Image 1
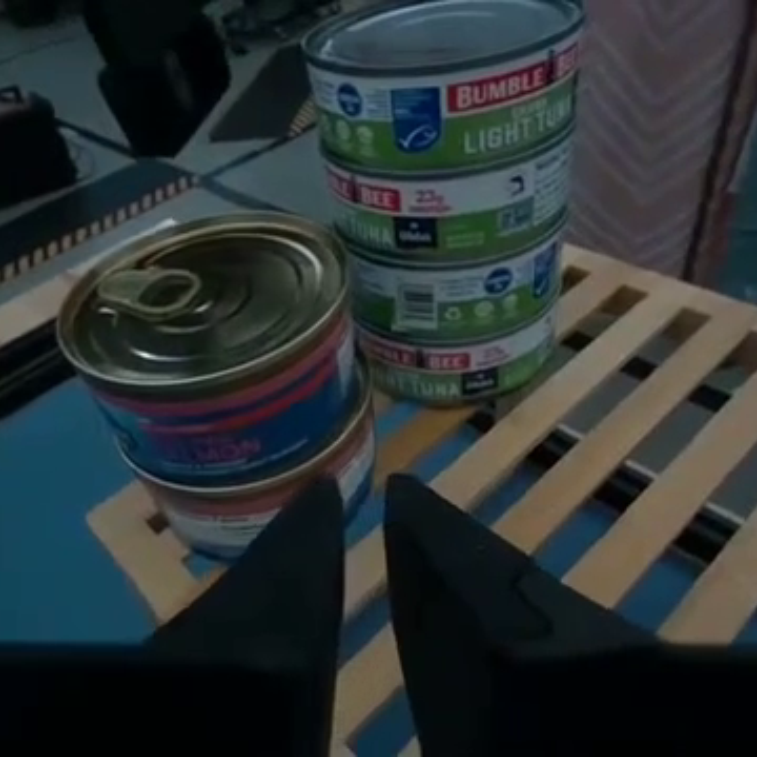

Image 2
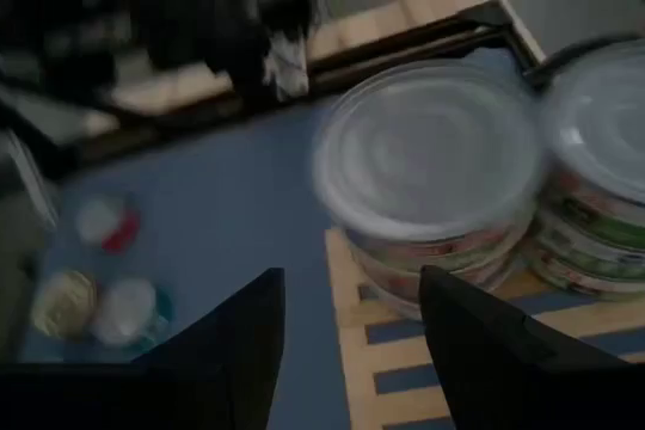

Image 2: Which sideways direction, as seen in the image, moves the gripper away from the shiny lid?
left
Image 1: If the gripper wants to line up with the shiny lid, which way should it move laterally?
left
